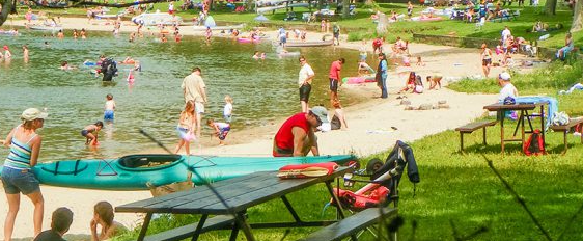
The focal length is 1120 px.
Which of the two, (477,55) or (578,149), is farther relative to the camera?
(477,55)

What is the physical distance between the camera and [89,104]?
35.1 meters

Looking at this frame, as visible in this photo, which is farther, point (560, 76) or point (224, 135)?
point (560, 76)

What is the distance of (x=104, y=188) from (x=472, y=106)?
13294 millimetres

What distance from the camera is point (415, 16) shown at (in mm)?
78478

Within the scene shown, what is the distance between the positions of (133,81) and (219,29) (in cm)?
3845

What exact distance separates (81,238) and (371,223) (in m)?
6.53

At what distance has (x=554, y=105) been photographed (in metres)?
18.0

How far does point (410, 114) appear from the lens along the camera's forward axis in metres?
27.3

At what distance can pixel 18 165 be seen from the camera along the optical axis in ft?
42.2

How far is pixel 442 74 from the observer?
135 ft

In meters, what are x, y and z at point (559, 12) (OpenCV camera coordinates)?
(16.01, -6.42, 66.21)

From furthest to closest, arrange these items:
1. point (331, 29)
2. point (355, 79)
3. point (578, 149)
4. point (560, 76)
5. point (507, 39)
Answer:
point (331, 29), point (507, 39), point (355, 79), point (560, 76), point (578, 149)

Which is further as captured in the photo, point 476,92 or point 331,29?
point 331,29

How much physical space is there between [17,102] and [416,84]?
1263 cm

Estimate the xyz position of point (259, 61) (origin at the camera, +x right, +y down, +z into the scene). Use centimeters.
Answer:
(-148, -277, 5318)

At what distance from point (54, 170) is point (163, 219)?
569 cm

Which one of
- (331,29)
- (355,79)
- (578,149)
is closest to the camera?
(578,149)

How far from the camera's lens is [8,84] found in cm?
4230

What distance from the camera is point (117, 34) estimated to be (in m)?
78.8

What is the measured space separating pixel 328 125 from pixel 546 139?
8.04 metres

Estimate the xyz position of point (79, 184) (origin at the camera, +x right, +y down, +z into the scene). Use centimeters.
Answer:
(-316, 95, 1699)

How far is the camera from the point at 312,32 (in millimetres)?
73689
